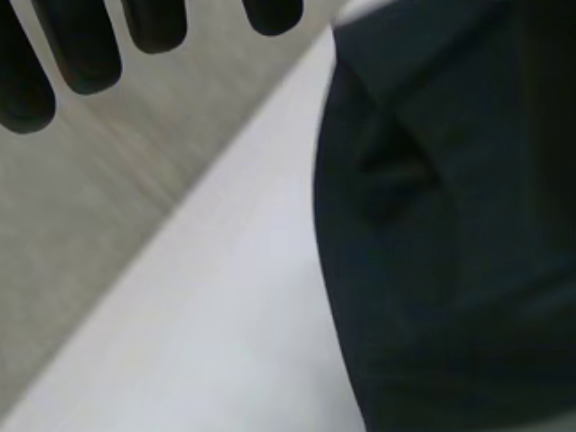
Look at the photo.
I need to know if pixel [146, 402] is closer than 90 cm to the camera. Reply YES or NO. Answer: YES
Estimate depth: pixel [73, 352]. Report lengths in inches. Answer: 22.4 in
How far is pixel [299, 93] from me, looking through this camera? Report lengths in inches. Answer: 26.0 in
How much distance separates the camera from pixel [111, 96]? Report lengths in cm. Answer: 61.7 cm
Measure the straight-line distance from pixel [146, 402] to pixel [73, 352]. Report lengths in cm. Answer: 15.1 cm
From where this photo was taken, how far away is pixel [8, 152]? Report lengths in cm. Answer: 57.2 cm
